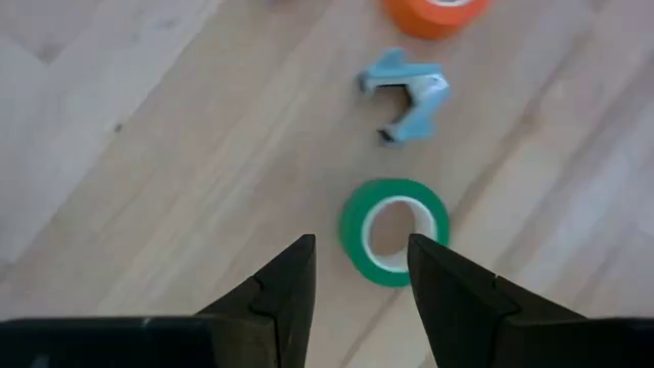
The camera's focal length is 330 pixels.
Plotting raw top-origin pixel (x, y) centers on a standard y-up chart, which point sits nearer the chart's bottom, the pale blue staple remover at (419, 77) or the green tape roll at (382, 269)? Answer: the pale blue staple remover
If a horizontal line sweeps up the photo from its bottom edge, which would it touch first, the green tape roll at (382, 269) or the pale blue staple remover at (419, 77)? Answer: the green tape roll
